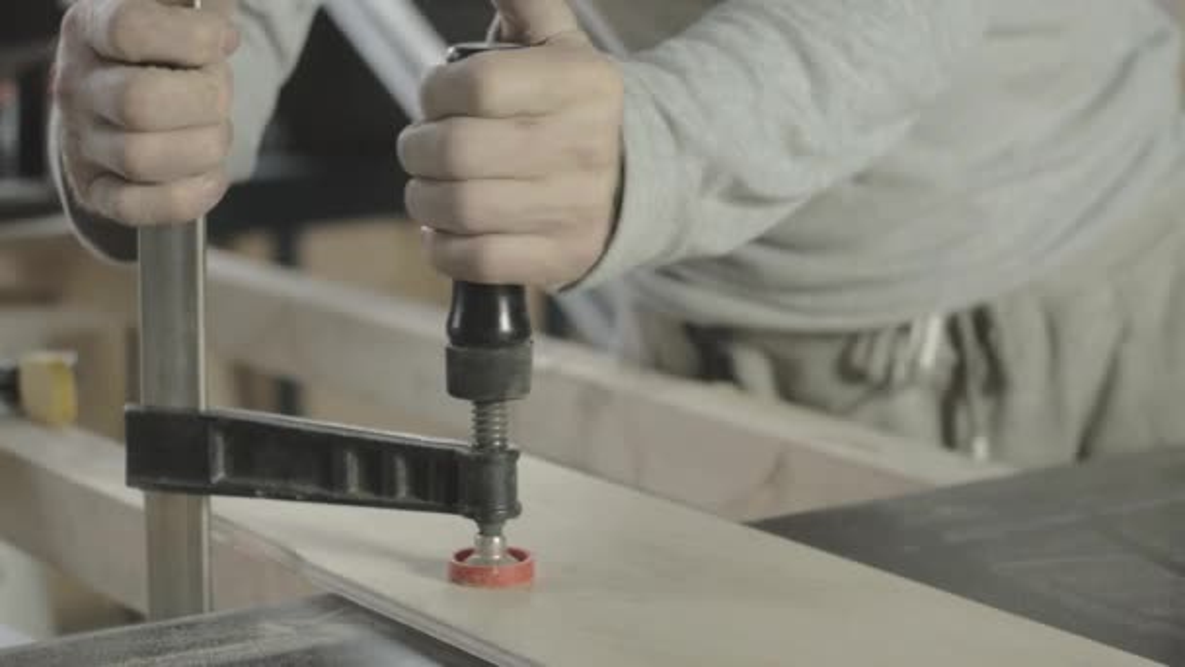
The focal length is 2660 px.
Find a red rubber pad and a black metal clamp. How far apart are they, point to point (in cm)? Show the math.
Red rubber pad: pixel (492, 572), depth ≈ 106.6 cm
Black metal clamp: pixel (316, 465), depth ≈ 108.4 cm
Difference in the image plane ≈ 8.4 cm
Depth difference = 108.4 − 106.6 = 1.8 cm
Distance = √(difference in the image plane² + depth difference²) = √(8.4² + 1.8²) = 8.6 cm
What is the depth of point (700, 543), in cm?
112.9
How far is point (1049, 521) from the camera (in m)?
1.20
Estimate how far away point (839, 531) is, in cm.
117.6
